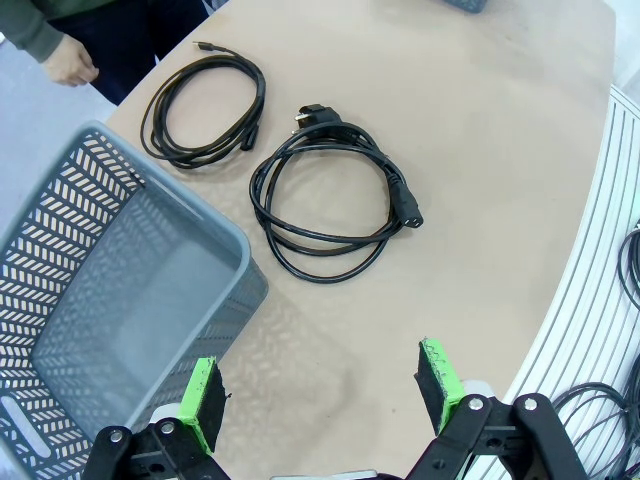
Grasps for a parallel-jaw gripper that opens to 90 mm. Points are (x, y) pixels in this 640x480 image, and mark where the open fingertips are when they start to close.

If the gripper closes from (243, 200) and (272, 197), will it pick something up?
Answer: No

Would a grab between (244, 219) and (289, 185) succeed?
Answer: No

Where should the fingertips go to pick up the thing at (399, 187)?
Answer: [[364, 193], [415, 171]]

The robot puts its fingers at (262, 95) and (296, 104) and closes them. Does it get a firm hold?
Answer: No

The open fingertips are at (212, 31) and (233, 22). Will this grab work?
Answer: No

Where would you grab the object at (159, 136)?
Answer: [[246, 86], [270, 75]]

